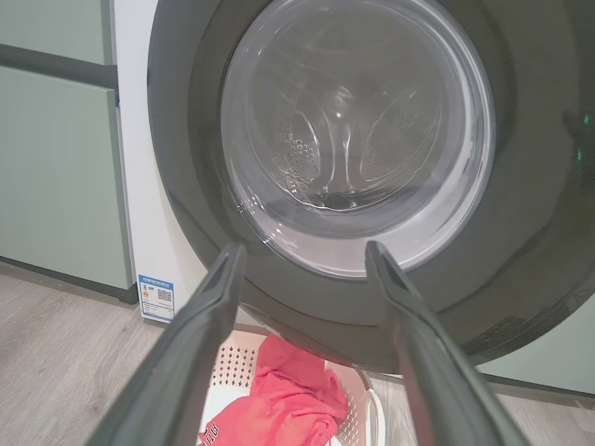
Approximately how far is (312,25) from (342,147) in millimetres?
156

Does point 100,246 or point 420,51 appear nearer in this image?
point 420,51

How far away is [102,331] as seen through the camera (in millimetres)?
652

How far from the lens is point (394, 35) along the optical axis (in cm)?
35.9

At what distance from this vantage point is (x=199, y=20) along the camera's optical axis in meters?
0.347

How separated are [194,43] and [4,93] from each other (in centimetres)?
34.5

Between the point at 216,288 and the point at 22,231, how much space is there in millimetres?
732

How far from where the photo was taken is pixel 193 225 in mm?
462

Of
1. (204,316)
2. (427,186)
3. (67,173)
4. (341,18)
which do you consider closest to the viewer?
(204,316)

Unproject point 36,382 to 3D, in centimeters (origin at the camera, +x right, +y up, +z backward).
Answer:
(-47.0, -28.7, -53.7)

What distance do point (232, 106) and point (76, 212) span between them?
365mm

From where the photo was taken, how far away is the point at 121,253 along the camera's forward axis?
1.932 feet

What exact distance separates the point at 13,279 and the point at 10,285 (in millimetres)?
22

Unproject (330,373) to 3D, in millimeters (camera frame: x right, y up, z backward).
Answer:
(55, -257, -506)

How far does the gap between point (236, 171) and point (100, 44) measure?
23.7 cm

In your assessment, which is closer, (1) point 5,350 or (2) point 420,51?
(2) point 420,51

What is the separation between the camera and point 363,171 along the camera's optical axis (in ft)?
1.504

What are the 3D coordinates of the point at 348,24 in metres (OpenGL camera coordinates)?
(0.060, 0.235, -0.362)

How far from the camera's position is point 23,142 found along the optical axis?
0.504m

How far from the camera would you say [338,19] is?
0.360 m

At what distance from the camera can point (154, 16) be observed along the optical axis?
354 millimetres

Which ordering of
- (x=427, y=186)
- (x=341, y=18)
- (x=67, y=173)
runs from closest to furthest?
(x=341, y=18) → (x=427, y=186) → (x=67, y=173)
